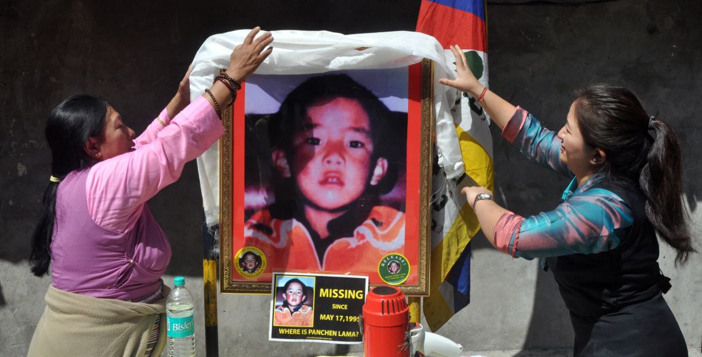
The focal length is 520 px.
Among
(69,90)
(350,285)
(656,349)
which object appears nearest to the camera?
(656,349)

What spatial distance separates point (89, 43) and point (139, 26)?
293 mm

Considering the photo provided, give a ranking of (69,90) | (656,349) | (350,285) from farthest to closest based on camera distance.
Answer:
1. (69,90)
2. (350,285)
3. (656,349)

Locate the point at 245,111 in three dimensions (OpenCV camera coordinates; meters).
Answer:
(-0.44, -0.28, 2.17)

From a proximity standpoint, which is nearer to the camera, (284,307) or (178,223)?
(284,307)

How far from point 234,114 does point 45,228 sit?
819mm

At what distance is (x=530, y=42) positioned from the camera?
10.2ft

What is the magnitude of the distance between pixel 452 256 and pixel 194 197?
64.5 inches

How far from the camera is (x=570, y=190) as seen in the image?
197 cm

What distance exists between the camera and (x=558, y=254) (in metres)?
1.69

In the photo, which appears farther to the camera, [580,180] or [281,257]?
[281,257]

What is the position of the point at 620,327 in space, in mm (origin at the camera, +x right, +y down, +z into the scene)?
(913, 505, 1766)

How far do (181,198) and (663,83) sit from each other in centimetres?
299

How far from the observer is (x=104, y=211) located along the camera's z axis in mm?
1808

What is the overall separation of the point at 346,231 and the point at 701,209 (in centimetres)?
250

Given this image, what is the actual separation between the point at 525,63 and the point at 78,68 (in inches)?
102

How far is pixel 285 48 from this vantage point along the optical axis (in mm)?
2121

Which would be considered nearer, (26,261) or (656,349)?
(656,349)

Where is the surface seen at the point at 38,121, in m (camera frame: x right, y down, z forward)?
(-1.78, -0.33, 2.96)

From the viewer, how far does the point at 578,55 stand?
123 inches

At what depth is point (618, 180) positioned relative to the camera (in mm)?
1704

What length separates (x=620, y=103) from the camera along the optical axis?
1.68 metres

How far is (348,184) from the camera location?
2.21 metres
